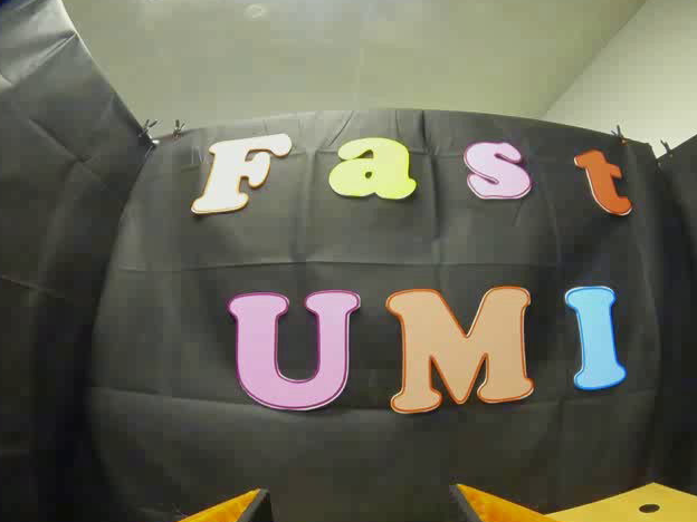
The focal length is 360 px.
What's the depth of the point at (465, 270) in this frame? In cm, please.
77.4 centimeters
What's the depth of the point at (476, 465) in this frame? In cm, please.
58.0 centimeters
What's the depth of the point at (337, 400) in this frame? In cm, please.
66.3 centimeters
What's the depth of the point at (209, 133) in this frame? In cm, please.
106.1 centimeters
